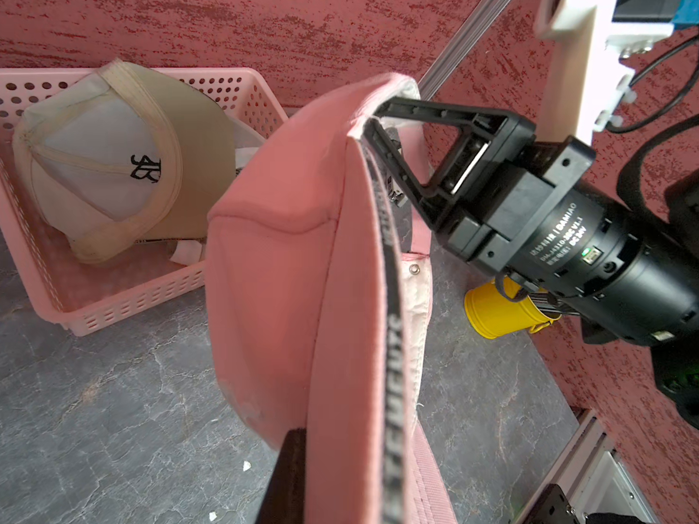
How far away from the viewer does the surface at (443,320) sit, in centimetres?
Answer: 58.5 cm
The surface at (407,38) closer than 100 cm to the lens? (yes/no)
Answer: yes
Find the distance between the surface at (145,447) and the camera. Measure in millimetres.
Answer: 289 mm
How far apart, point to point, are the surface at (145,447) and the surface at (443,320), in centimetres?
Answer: 47.0 cm
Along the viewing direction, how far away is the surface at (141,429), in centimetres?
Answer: 29.2 cm
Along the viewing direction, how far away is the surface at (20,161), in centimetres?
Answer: 28.5 cm
